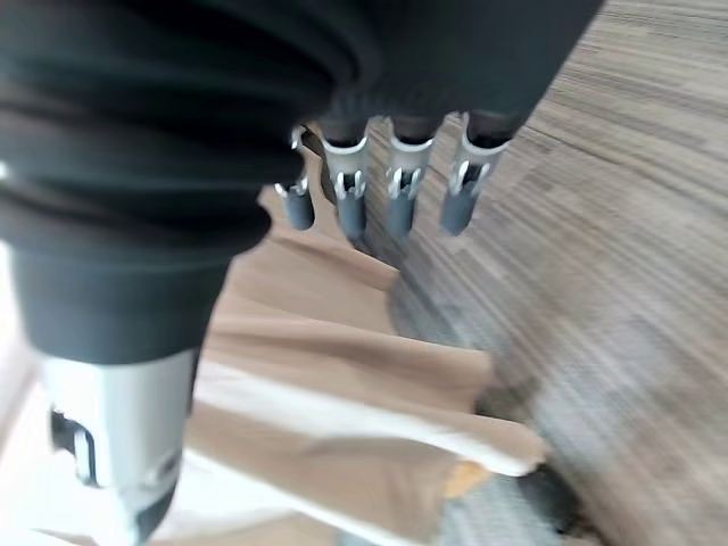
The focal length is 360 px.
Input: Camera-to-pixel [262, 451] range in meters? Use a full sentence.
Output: Looking through the camera, pixel [262, 451] is about 0.282m away.
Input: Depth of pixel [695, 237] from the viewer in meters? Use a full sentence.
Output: The image puts pixel [695, 237] at a depth of 0.535m.
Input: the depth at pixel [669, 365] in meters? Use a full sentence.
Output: Pixel [669, 365] sits 0.492m from the camera.
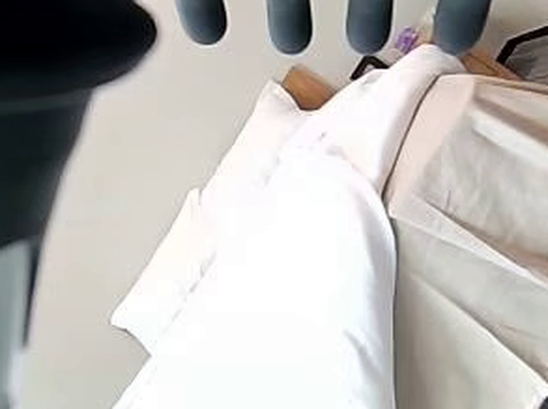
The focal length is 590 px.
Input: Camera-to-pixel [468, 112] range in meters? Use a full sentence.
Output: Looking through the camera, pixel [468, 112] is about 0.709m away.
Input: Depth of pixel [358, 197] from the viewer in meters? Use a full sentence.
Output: The image puts pixel [358, 197] at a depth of 0.746m.
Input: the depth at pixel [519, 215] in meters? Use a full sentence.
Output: Pixel [519, 215] sits 0.717m from the camera.
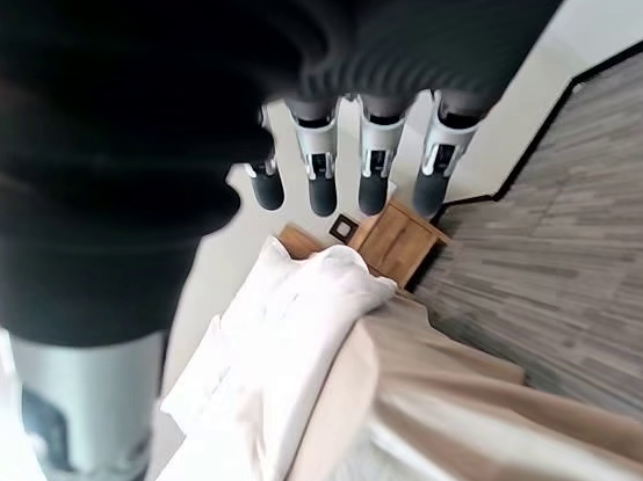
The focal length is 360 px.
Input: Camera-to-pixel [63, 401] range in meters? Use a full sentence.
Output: Looking through the camera, pixel [63, 401] is about 0.057m away.
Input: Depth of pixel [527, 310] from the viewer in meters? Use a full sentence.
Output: The image puts pixel [527, 310] at a depth of 1.075m.
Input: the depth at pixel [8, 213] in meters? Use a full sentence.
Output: Pixel [8, 213] sits 0.049m from the camera.
